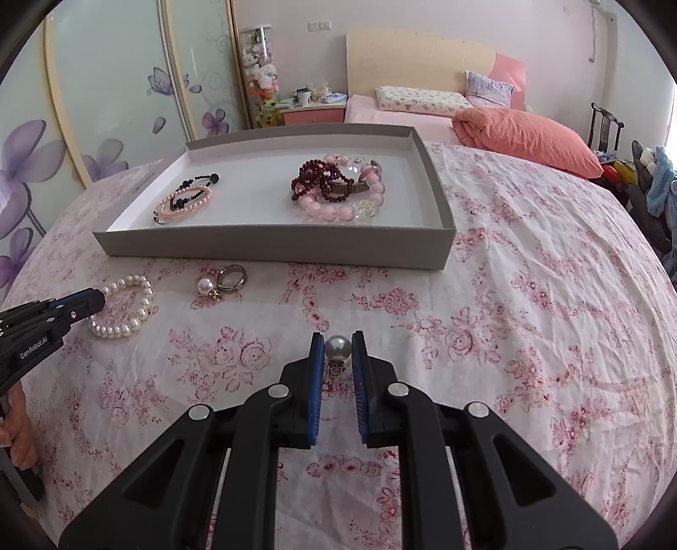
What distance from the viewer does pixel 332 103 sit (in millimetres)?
1569

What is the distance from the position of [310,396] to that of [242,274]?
122 millimetres

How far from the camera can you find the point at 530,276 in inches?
6.16

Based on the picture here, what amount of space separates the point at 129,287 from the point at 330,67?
7.078 feet

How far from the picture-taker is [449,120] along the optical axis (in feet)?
4.23

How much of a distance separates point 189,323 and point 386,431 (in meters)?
0.14

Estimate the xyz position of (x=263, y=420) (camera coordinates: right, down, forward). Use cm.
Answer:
(-2.0, 3.9, 6.0)

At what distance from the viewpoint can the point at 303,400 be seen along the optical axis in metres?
0.07

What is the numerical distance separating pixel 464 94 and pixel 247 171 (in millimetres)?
2109

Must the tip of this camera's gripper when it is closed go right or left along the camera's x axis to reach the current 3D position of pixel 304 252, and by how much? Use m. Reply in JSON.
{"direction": "left", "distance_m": 0.022}

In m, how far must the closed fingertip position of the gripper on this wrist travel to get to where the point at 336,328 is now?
0.01

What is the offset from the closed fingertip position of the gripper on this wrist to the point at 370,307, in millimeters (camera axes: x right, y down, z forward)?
(18, -17, 22)

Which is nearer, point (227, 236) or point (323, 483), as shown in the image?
point (323, 483)

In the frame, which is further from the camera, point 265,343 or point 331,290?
point 331,290

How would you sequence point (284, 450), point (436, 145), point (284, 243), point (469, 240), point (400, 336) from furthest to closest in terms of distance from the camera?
1. point (436, 145)
2. point (469, 240)
3. point (284, 243)
4. point (400, 336)
5. point (284, 450)

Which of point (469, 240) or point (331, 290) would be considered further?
point (469, 240)

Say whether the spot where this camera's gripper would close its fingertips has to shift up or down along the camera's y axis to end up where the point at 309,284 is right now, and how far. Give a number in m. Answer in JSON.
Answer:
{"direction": "up", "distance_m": 0.031}

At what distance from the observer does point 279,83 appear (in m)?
1.67

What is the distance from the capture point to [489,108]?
2.992 feet

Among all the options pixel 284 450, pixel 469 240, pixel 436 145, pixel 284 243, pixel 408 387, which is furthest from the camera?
pixel 436 145

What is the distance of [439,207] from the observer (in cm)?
17.4

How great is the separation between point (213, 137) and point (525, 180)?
42.8cm

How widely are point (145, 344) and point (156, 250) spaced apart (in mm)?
85

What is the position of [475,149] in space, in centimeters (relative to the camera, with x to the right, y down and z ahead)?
(20.1, -18.2, 31.2)

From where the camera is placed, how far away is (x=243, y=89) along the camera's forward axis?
5.517ft

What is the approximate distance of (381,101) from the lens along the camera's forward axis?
140.2cm

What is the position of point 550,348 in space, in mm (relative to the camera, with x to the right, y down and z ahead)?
(133, 46, 119)
